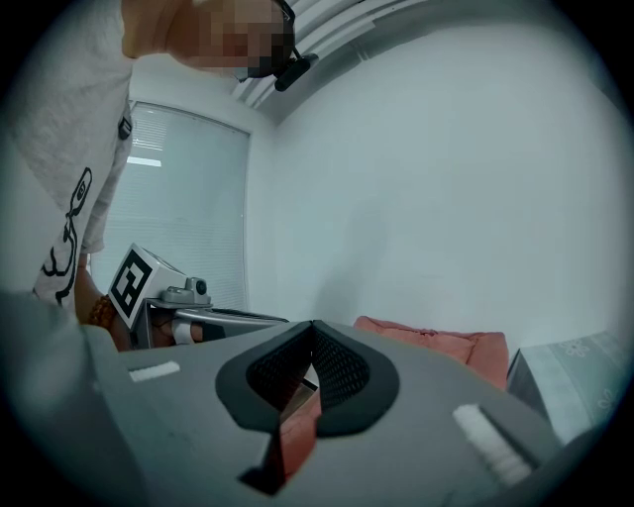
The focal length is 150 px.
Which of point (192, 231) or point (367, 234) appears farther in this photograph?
point (192, 231)

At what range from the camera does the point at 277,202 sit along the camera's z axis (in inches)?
52.41

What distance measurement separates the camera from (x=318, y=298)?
1.002m

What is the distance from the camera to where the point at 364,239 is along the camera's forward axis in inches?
31.69

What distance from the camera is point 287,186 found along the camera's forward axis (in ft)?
4.099

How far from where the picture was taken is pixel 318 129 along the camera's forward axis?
3.387ft

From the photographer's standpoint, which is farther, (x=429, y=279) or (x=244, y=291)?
(x=244, y=291)

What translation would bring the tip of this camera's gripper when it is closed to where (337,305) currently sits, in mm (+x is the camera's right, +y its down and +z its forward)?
(149, 295, 794)

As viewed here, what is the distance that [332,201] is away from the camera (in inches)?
37.26

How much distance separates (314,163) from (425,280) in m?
1.053

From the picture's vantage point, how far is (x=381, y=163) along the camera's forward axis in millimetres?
728

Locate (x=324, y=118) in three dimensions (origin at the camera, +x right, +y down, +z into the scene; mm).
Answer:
(80, -1073, 992)

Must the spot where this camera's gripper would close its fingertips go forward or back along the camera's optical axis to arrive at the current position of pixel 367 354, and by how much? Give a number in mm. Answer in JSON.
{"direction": "back", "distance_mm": 44}

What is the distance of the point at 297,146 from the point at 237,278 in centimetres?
125.9

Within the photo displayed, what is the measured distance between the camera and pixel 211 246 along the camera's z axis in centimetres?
100.4

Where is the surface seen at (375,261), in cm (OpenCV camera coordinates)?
(32.3, 6.4, 75.6)

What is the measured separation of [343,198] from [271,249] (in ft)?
2.621

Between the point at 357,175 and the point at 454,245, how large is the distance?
0.634 meters

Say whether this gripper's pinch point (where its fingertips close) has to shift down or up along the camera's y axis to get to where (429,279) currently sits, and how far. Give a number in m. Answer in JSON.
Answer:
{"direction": "down", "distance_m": 0.083}

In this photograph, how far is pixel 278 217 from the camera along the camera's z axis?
1.314 m

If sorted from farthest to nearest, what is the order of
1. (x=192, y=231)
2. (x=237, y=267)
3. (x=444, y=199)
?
(x=237, y=267)
(x=192, y=231)
(x=444, y=199)

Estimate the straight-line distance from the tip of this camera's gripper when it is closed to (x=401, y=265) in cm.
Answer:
70.8

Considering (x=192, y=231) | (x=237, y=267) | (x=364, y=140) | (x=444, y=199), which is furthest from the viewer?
(x=237, y=267)

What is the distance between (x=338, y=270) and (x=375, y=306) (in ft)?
0.992

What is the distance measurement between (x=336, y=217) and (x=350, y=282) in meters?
0.410

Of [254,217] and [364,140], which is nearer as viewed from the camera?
[364,140]

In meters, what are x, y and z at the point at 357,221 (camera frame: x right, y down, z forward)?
(0.243, -0.164, 0.833)
